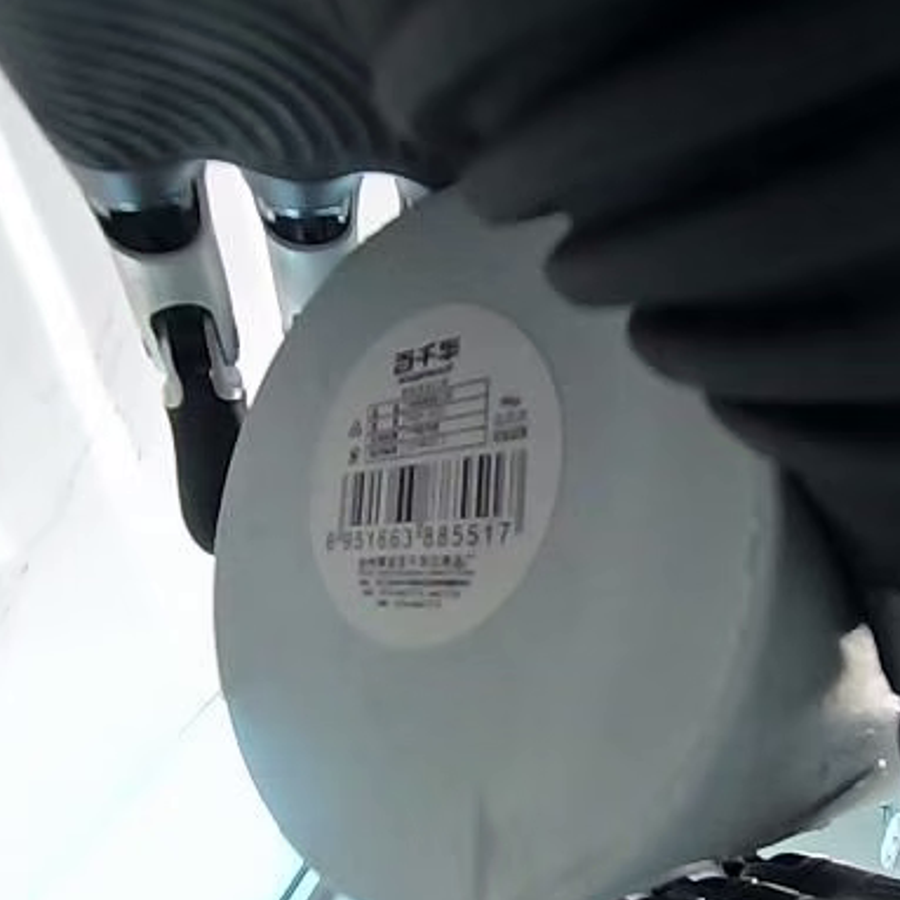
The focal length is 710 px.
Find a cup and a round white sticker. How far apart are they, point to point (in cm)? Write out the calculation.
Cup: at (670, 677), depth ≈ 7.4 cm
Round white sticker: at (440, 478), depth ≈ 9.7 cm
Difference in the image plane ≈ 3.3 cm
Depth difference = 9.7 - 7.4 = 2.3 cm
Total distance = √(difference in the image plane² + depth difference²) = √(3.3² + 2.3²) = 4.0 cm
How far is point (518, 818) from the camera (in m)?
0.082
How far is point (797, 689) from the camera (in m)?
0.077
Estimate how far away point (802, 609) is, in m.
0.077
